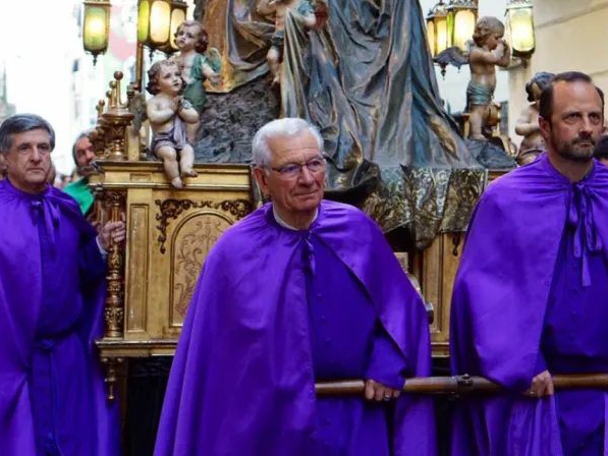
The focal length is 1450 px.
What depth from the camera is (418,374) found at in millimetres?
5749

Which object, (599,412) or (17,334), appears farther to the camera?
(17,334)

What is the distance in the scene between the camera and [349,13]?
9.41 metres

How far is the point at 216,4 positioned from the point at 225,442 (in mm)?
5074

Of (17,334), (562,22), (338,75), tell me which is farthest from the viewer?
(562,22)

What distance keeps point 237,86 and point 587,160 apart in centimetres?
421

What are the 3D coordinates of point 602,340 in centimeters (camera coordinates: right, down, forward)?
(115, 43, 557)

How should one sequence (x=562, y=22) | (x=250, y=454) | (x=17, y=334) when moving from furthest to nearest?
1. (x=562, y=22)
2. (x=17, y=334)
3. (x=250, y=454)

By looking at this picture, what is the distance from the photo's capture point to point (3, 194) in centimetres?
762

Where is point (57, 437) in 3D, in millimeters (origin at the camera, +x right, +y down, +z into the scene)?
(-1294, 1099, 7625)

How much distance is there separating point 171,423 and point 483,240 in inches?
56.2

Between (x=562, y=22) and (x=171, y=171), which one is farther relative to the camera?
(x=562, y=22)

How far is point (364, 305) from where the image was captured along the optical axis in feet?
18.5

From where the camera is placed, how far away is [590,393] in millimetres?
5594

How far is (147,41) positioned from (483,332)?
5586mm

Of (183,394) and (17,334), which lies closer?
(183,394)

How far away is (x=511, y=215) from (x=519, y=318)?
1.42ft

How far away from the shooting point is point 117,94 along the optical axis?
8597mm

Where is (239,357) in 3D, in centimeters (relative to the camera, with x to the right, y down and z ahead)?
(-24, 49, 549)

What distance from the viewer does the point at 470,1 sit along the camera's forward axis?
1111 centimetres

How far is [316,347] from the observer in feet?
18.2

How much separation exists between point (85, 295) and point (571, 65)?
10819 mm

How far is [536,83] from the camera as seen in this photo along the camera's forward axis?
803cm
